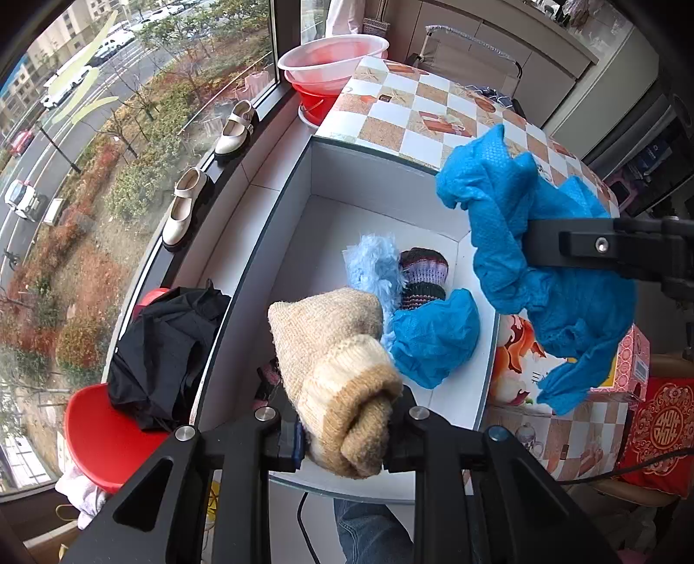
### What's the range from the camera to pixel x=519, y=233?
7.7 centimeters.

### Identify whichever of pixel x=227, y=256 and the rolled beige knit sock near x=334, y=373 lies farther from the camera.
Pixel x=227, y=256.

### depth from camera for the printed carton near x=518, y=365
21.7 centimeters.

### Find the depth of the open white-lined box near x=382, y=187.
27.1 centimeters.

